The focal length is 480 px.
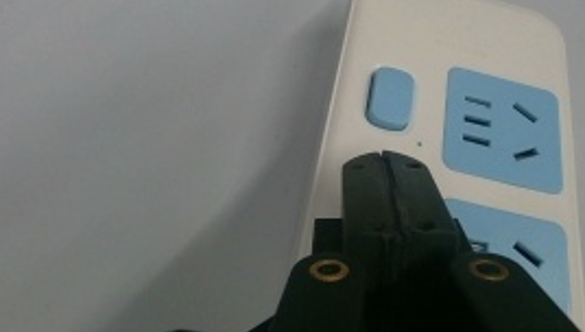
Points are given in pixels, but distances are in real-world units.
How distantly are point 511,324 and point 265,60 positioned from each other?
12.4 centimetres

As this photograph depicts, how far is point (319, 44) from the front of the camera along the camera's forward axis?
0.551ft

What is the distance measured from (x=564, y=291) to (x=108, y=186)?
12.3 centimetres

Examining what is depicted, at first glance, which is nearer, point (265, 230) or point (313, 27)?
point (265, 230)

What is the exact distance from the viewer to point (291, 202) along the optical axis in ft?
0.467

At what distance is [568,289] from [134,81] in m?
0.137

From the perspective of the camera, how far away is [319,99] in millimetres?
158

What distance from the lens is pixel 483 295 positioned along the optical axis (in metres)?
0.064

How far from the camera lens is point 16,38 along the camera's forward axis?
0.511ft

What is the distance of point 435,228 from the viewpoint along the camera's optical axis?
7.6 cm

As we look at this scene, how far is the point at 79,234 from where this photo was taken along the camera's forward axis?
13.2cm

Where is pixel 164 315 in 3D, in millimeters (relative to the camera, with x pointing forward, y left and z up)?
(126, 33, -39)

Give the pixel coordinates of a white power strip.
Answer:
[463, 42]

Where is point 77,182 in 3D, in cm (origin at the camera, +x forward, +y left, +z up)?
(13.8, 6.0, -0.5)

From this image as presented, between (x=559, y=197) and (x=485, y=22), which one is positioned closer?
(x=559, y=197)

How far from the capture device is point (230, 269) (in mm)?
132

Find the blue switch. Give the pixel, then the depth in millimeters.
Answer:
(391, 99), 125 millimeters

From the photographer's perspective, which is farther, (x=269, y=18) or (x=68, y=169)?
(x=269, y=18)

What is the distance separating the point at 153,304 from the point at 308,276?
0.231ft
